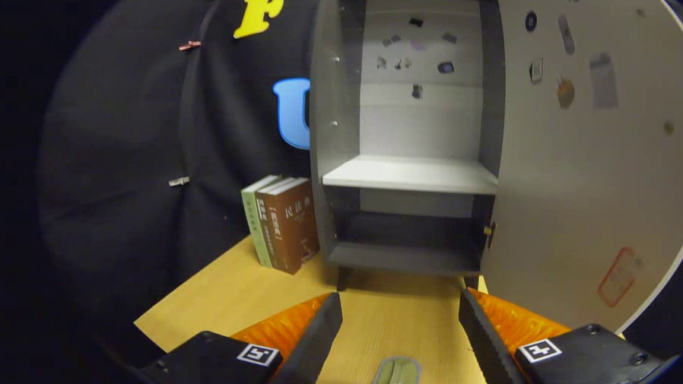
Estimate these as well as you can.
Need the camera-distance difference: point 312,288 minus point 344,179. Roughly is fine. Don't use digits.
=> eighty millimetres
Point 324,255 vs point 241,270, which is nearer the lens?
=> point 324,255
Is the distance from the camera to the open grey cabinet at pixel 406,255 smaller than the distance from the camera to point 319,253?
=> yes
What depth would a depth sensor at the camera report for point 463,236? Roughly is fine. Don't use digits.
=> two hundred ninety-seven millimetres
What's the z-distance of point 402,143 from the camera? Roughly is fine. Don't use digits.
=> three hundred thirty-six millimetres
